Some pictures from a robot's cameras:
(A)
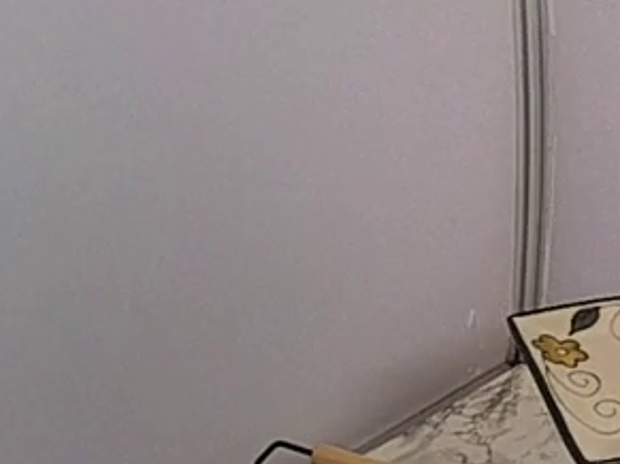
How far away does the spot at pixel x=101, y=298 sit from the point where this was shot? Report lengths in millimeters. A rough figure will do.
581
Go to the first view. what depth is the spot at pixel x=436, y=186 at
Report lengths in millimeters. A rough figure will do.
815
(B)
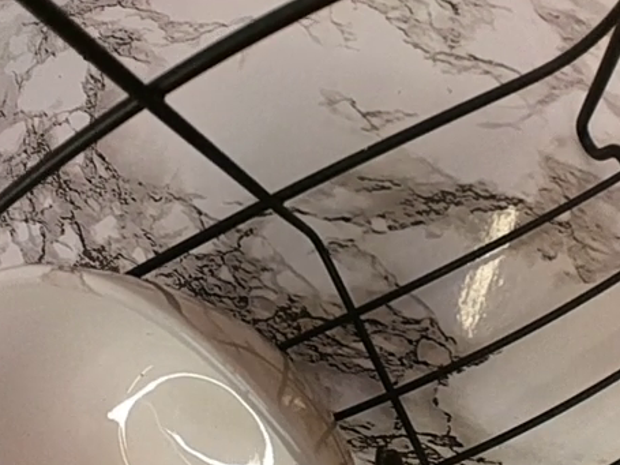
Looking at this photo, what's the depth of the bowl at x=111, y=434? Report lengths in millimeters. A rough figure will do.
138
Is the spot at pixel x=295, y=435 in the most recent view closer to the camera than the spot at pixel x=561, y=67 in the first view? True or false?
True
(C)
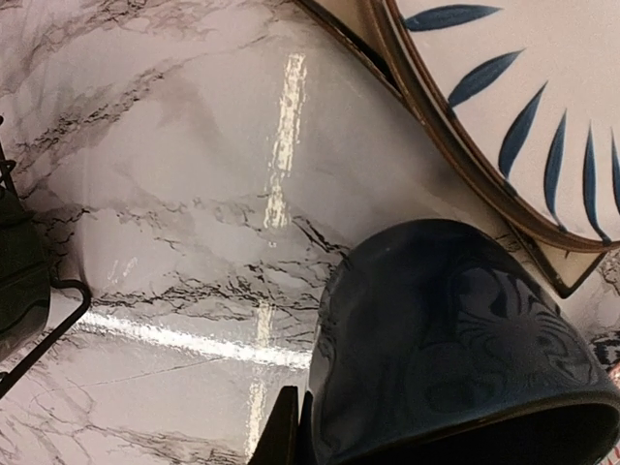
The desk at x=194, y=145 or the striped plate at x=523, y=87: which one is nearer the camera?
striped plate
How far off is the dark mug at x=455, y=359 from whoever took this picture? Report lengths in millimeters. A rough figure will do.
53
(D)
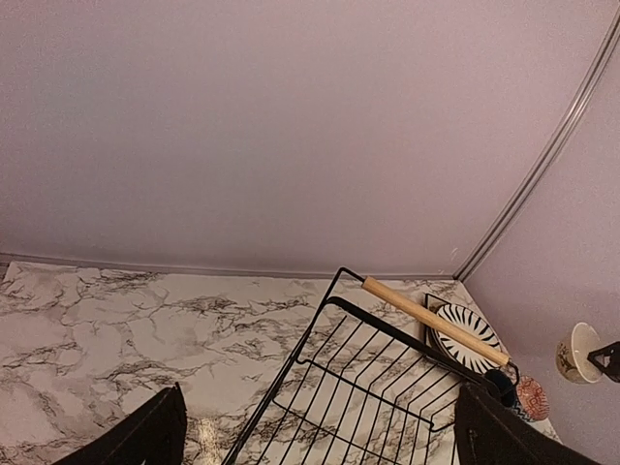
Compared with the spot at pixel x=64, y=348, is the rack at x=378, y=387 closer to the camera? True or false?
False
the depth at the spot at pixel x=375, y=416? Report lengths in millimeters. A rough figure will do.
478
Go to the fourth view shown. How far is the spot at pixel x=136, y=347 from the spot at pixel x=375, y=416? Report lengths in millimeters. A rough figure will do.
393
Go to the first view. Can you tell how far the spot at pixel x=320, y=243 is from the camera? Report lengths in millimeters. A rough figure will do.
723
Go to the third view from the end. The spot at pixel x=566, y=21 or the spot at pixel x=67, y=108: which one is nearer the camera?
spot at pixel x=566, y=21
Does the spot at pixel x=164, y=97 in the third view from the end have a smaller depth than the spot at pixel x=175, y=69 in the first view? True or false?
True
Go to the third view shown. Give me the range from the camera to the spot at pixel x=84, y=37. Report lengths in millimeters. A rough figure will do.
125
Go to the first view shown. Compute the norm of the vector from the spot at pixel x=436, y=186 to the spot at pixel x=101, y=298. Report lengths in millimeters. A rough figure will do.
409
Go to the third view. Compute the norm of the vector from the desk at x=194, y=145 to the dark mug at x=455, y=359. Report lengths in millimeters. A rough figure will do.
127
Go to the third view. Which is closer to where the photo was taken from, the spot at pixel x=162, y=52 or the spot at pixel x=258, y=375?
spot at pixel x=162, y=52
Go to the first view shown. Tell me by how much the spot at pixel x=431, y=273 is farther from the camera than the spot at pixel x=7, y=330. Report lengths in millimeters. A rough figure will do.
313
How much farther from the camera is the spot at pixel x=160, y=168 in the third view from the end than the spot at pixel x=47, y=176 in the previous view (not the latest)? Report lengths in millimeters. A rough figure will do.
51
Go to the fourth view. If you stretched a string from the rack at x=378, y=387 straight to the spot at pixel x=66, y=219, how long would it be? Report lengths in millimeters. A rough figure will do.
611
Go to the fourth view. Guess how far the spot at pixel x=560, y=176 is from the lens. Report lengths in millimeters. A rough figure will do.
672
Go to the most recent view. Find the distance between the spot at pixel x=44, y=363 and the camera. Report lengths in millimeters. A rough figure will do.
330
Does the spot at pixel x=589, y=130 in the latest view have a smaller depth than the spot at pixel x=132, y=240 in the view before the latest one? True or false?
False
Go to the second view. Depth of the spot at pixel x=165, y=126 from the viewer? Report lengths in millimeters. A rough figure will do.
196
